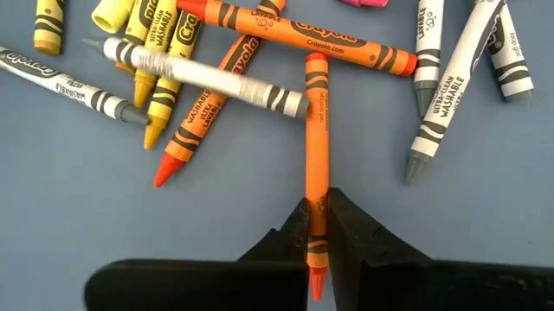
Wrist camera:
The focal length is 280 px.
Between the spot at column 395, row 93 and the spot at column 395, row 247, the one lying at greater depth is the spot at column 395, row 93.
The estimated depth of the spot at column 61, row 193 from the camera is eleven centimetres.
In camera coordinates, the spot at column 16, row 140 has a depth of eleven centimetres.
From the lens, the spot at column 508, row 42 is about nine centimetres away.
